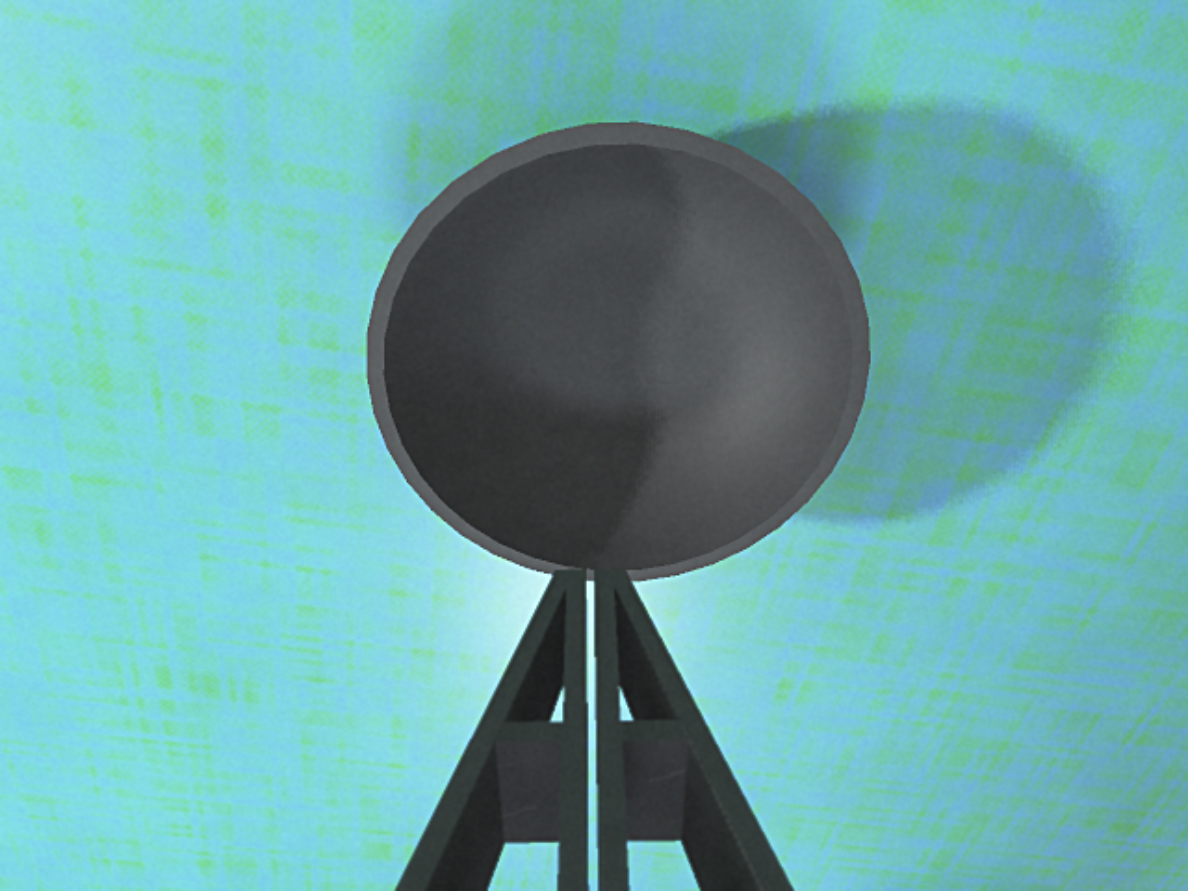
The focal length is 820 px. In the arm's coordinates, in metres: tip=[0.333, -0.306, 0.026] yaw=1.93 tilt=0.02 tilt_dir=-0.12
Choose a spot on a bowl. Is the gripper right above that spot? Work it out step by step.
Bowl: pixel (619, 351)
Where the gripper would land: (590, 308)
Offset right in the picture ≈ 0.006 m
Offset up in the picture ≈ -0.010 m
Picture right, in the arm's axes = (cos(yaw), sin(yaw)) = (cos(1.93), sin(1.93)) = (-0.352, 0.936)
Picture up, in the arm's axes = (-sin(yaw), cos(yaw)) = (-0.936, -0.352)
Move = offset right × picture right + offset up × picture up = 0.006 × (-0.352, 0.936) + (-0.010) × (-0.936, -0.352) = (0.007, 0.009) m
Goal = tip + move = (0.333, -0.306) + (0.007, 0.009) = (0.340, -0.297) m
Length of the move = √(0.007² + 0.009²) = 0.011 m
Lined up (within 0.02 m)? 0.011 < 0.02, so yes
